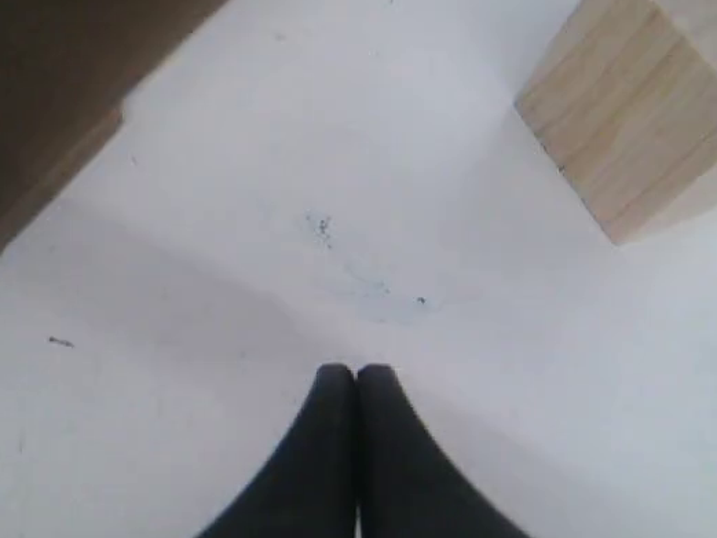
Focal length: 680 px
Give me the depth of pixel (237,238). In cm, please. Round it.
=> 18 cm
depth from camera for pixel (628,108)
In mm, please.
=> 184 mm
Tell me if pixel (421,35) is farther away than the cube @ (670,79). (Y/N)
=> Y
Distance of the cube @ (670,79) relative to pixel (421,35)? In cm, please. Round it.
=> 10 cm
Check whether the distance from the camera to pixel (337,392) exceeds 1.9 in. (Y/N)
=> Y
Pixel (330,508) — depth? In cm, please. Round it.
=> 8 cm
